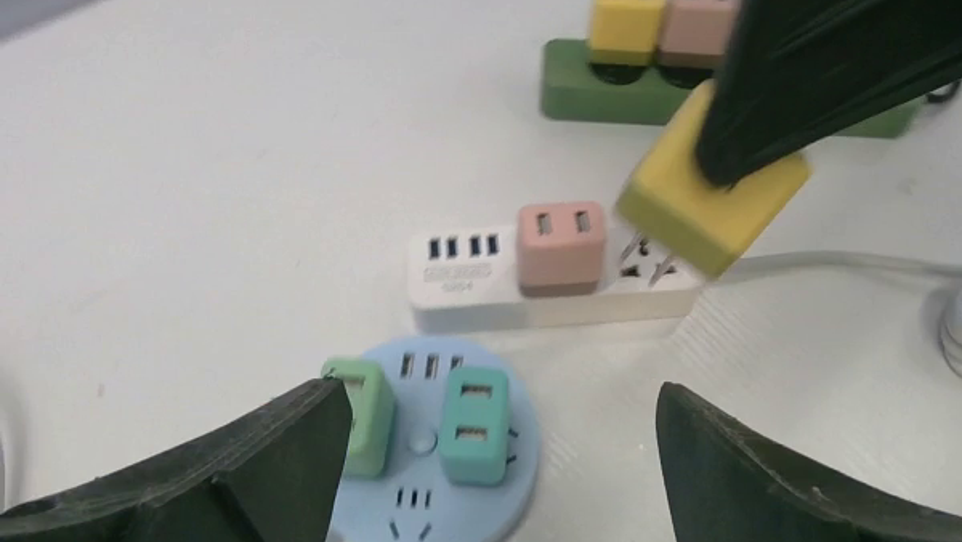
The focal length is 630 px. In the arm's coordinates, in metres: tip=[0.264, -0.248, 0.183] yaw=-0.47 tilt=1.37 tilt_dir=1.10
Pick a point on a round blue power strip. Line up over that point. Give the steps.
Round blue power strip: pixel (420, 512)
Spot straight below the gripper: (499, 509)
Offset right in the picture: about -0.034 m
Offset up in the picture: about -0.002 m
Picture right, in the arm's axes = (cos(yaw), sin(yaw)) = (cos(-0.47), sin(-0.47)) = (0.892, -0.453)
Picture up, in the arm's axes = (-sin(yaw), cos(yaw)) = (0.453, 0.892)
Move = offset right * picture right + offset up * picture up = -0.034 * (0.892, -0.453) + (-0.002) * (0.453, 0.892) = (-0.031, 0.014) m
Target = tip + move = (0.264, -0.248) + (-0.031, 0.014) = (0.233, -0.234) m
Distance to move = sqrt((-0.031)^2 + 0.014^2) = 0.034 m
Lined up to begin with (within 0.02 m)? 0.034 >= 0.02, so no
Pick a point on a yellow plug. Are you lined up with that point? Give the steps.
Yellow plug: pixel (714, 196)
Spot straight below the gripper: (499, 509)
Offset right in the picture: about 0.058 m
Offset up in the picture: about 0.058 m
Picture right, in the arm's axes = (cos(yaw), sin(yaw)) = (cos(-0.47), sin(-0.47)) = (0.892, -0.453)
Picture up, in the arm's axes = (-sin(yaw), cos(yaw)) = (0.453, 0.892)
Move = offset right * picture right + offset up * picture up = 0.058 * (0.892, -0.453) + 0.058 * (0.453, 0.892) = (0.078, 0.025) m
Target = tip + move = (0.264, -0.248) + (0.078, 0.025) = (0.342, -0.223) m
Distance to move = sqrt(0.078^2 + 0.025^2) = 0.082 m
Lined up (within 0.02 m)? 0.082 >= 0.02, so no
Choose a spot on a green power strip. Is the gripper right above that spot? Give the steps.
Green power strip: pixel (569, 88)
Spot straight below the gripper: (499, 509)
Offset right in the picture: about 0.037 m
Offset up in the picture: about 0.256 m
Picture right, in the arm's axes = (cos(yaw), sin(yaw)) = (cos(-0.47), sin(-0.47)) = (0.892, -0.453)
Picture up, in the arm's axes = (-sin(yaw), cos(yaw)) = (0.453, 0.892)
Move = offset right * picture right + offset up * picture up = 0.037 * (0.892, -0.453) + 0.256 * (0.453, 0.892) = (0.149, 0.212) m
Target = tip + move = (0.264, -0.248) + (0.149, 0.212) = (0.413, -0.036) m
Distance to move = sqrt(0.149^2 + 0.212^2) = 0.259 m
Lined up (within 0.02 m)? 0.259 >= 0.02, so no
